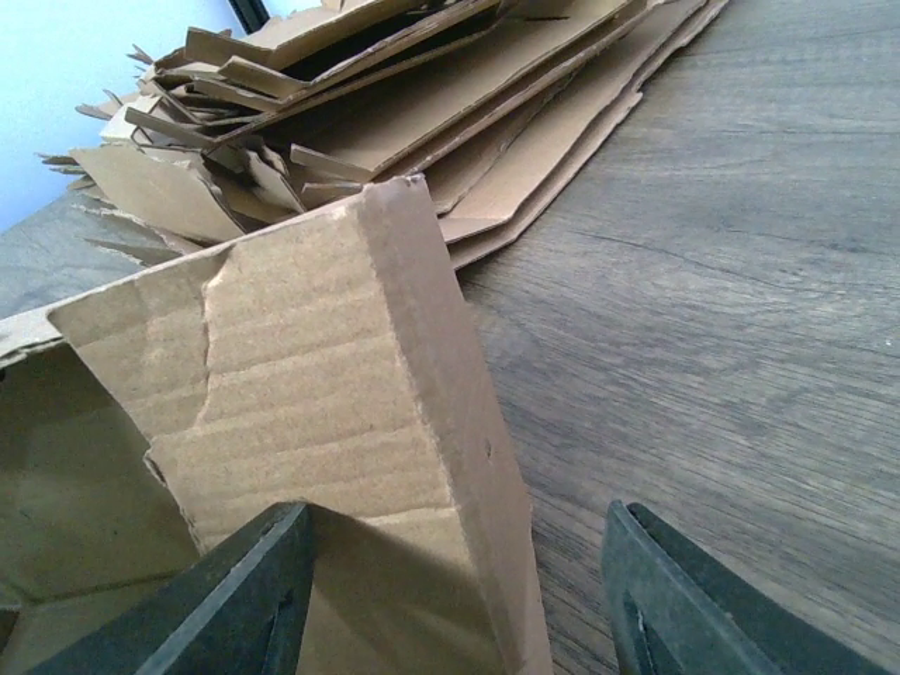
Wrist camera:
Operator: Which direction, left or right, aligns the end effector with the paper box at (x=298, y=359)?
Robot: left
Operator: As seen by the hand camera, should the hand move up or down to line up on the paper box at (x=298, y=359)?
Robot: up
